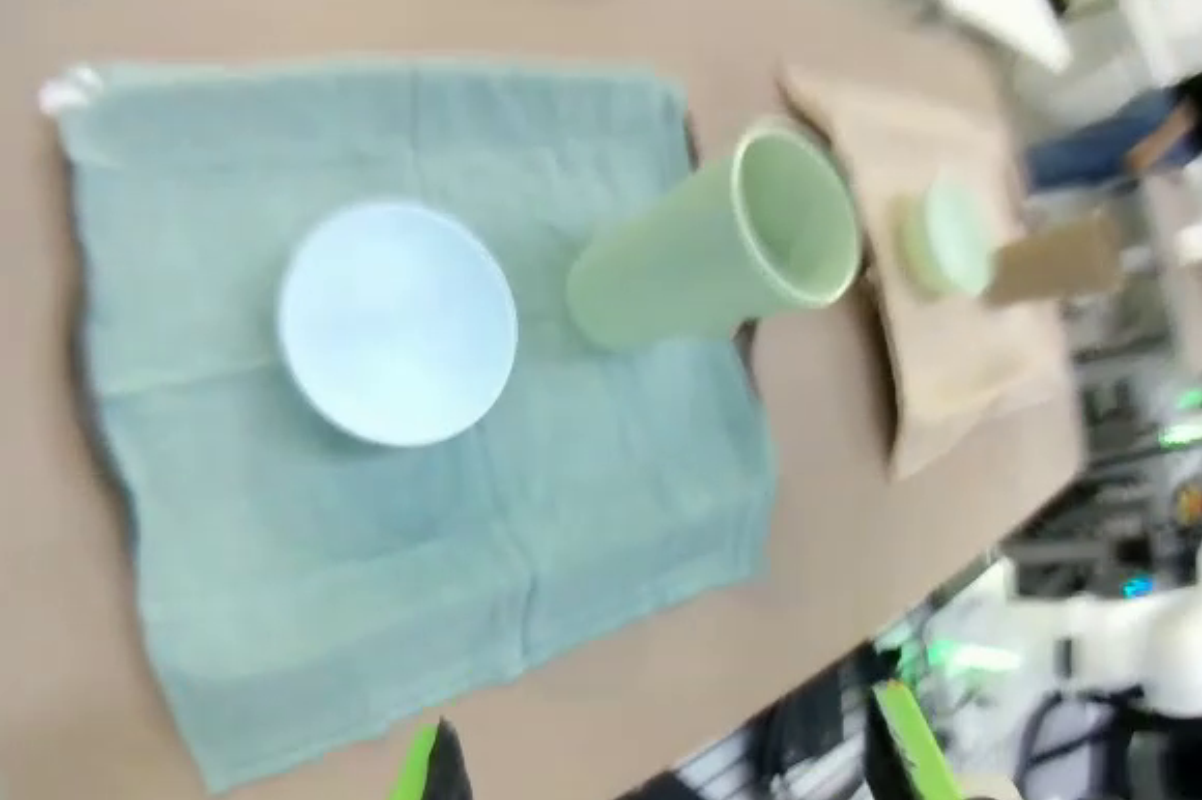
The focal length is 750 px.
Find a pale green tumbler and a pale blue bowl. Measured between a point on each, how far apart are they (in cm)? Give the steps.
Pale green tumbler: pixel (716, 255), depth ≈ 33.8 cm
Pale blue bowl: pixel (398, 322), depth ≈ 35.6 cm
Offset in the image plane ≈ 15.5 cm
Depth offset = 35.6 - 33.8 = 1.8 cm
Straight-line distance = sqrt(offset in the image plane^2 + depth offset^2) = sqrt(15.5^2 + 1.8^2) = 15.6 cm
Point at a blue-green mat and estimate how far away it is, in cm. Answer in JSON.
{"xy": [374, 548], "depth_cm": 37.4}
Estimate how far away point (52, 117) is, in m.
0.277
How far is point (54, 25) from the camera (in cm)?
27.3
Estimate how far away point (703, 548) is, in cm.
52.0
